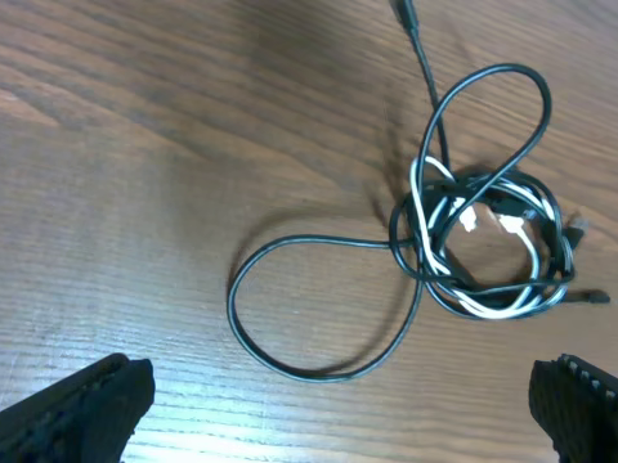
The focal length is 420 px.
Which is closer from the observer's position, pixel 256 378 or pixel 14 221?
pixel 14 221

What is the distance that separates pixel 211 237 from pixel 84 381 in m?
0.178

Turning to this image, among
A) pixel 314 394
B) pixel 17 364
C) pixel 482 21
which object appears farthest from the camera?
pixel 482 21

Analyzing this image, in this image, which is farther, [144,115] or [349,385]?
[349,385]

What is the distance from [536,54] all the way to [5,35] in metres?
0.358

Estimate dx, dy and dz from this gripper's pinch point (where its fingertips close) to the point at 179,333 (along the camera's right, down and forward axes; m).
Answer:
(-0.081, 0.025, 0.153)

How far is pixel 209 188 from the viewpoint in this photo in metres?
0.255

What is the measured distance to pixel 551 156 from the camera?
326 millimetres

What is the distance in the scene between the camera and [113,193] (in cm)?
24.2

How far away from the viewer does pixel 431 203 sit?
0.908 ft

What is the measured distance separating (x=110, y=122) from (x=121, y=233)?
0.062 metres

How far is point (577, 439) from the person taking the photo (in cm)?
7.6

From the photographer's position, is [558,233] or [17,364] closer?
[17,364]

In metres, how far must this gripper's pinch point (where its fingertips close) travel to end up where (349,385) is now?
0.192

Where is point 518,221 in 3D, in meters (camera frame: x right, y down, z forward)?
(0.161, -0.007, 0.309)

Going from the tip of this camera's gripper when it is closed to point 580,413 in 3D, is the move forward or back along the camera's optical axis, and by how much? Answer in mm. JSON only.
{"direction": "back", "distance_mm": 22}

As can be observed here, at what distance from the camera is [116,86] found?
0.244 metres

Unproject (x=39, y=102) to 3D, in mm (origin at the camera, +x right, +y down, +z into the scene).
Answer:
(-143, -69, 234)

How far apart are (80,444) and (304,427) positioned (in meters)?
0.214

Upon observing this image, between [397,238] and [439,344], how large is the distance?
8.6 centimetres

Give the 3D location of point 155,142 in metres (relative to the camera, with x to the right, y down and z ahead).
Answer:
(-0.088, -0.051, 0.248)

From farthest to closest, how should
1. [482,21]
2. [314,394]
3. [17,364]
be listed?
[482,21], [314,394], [17,364]

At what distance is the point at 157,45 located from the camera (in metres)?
0.250

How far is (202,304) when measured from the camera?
0.252 meters

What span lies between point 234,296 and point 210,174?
7.4cm

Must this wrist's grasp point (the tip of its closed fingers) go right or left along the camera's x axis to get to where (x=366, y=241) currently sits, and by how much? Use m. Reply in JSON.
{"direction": "right", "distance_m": 0.031}

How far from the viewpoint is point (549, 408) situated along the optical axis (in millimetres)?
83
